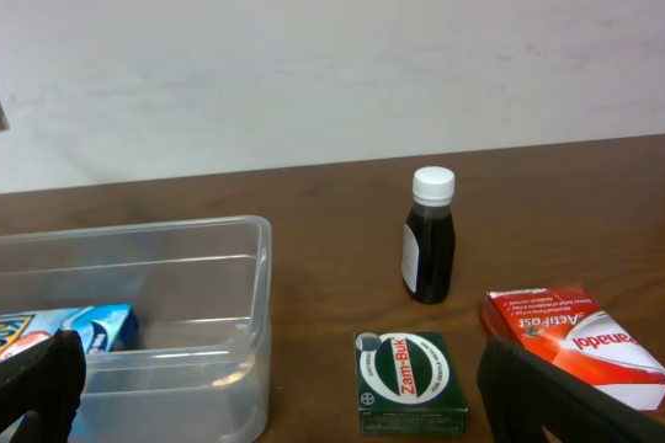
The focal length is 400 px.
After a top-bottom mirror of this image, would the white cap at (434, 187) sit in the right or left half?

Right

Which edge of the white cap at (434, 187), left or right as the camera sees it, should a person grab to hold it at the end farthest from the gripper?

Right

